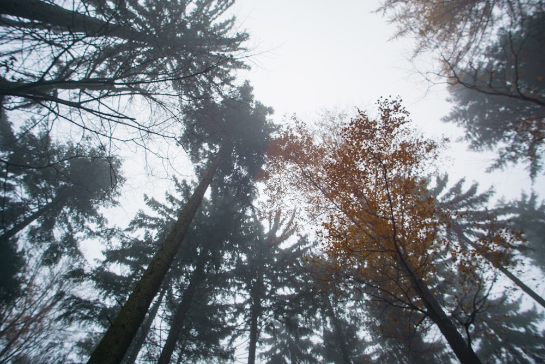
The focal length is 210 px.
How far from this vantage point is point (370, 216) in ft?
18.5

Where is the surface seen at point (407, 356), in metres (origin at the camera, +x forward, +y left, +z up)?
(10.38, -6.54, -8.46)

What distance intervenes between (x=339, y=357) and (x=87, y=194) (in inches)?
734

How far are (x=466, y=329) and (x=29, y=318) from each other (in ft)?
56.3

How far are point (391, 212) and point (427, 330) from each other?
10250mm

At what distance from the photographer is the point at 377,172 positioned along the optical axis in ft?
18.8

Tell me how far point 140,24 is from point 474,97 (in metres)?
17.8

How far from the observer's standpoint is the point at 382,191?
5.85 meters

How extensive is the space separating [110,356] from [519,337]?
24.9m

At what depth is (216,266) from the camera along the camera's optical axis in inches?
298

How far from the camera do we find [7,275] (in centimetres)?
894

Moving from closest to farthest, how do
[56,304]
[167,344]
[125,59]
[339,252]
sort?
[125,59], [339,252], [167,344], [56,304]

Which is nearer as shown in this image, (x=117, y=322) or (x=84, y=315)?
(x=117, y=322)

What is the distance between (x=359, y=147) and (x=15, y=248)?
16.0 metres

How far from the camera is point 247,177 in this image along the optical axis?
30.7ft

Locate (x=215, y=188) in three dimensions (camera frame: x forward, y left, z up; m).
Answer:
(9.55, 2.54, -0.27)

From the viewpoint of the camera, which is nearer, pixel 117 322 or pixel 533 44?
pixel 117 322

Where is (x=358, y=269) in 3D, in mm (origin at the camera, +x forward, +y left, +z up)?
(6199, -2500, -2524)

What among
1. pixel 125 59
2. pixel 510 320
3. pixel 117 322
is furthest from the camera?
pixel 510 320

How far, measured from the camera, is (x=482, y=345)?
16406 mm

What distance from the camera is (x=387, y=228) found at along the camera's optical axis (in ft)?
16.1

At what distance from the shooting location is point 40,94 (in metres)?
2.25

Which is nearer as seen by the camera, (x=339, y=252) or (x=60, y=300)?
(x=339, y=252)
